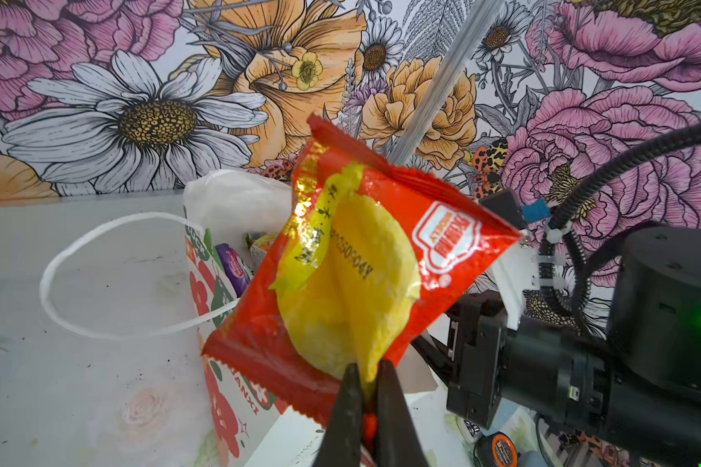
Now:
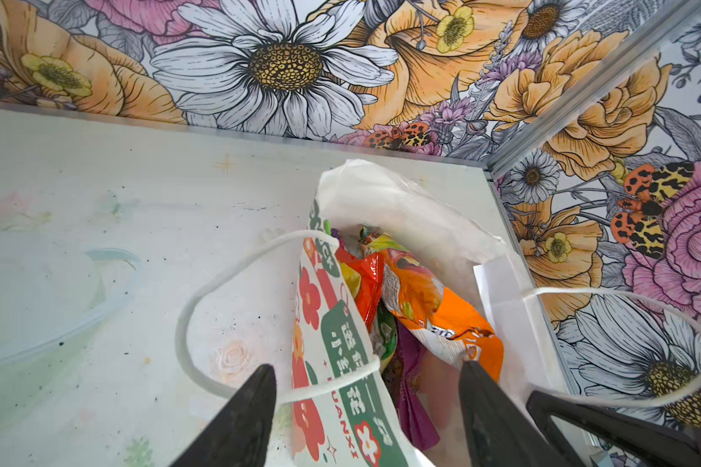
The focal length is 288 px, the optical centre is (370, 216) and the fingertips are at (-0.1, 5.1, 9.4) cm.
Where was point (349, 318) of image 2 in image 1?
[224, 287]
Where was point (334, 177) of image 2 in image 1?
[202, 188]
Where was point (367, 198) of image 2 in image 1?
[240, 203]
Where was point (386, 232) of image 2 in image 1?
[269, 232]
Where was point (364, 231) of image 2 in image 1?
[249, 237]
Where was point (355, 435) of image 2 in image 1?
[251, 390]
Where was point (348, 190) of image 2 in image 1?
[222, 200]
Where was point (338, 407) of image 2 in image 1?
[236, 376]
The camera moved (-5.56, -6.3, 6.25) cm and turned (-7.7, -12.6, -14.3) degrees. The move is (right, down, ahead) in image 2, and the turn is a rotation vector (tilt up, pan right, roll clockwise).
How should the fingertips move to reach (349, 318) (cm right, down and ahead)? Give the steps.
Match in image 1: (224, 287)
Lens distortion: small
With the camera's turn undone = (224, 287) rotated by (7.7, 12.6, 14.3) degrees = (291, 216)
Shift in y = 216 - 318 = -102 px
Pixels from centre = 216 - 216 = 0 px
Depth = (focal length * move down - pixels from centre * move ahead) / shift = (288 * (-6.3) - 0 * 6.25) / (-102) = (-1814.4 - 0) / (-102) = -1814.4 / (-102) = 17.8 cm
Right of the camera: about -1.3 cm
Down from the camera: about 5.8 cm
Offset = (right, down, depth) - fingertips = (-1.3, 5.8, 17.8) - (-0.1, 5.1, 9.4) = (-1.2, 0.7, 8.4) cm
Between the fingers? no
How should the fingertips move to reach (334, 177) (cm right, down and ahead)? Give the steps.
Match in image 1: (202, 188)
Lens distortion: small
With the camera's turn undone = (202, 188) rotated by (7.7, 12.6, 14.3) degrees = (290, 122)
Shift in y = 122 - 177 = -55 px
Pixels from centre = 122 - 216 = -94 px
Depth = (focal length * move down - pixels from centre * move ahead) / shift = (288 * (-6.3) - (-94) * 6.25) / (-55) = (-1814.4 - (-587.5)) / (-55) = -1226.9 / (-55) = 22.3 cm
Right of the camera: about -2.8 cm
Down from the camera: about -2.8 cm
Offset = (right, down, depth) - fingertips = (-2.8, -2.8, 22.3) - (-0.1, 5.1, 9.4) = (-2.7, -7.9, 12.9) cm
Between the fingers? no
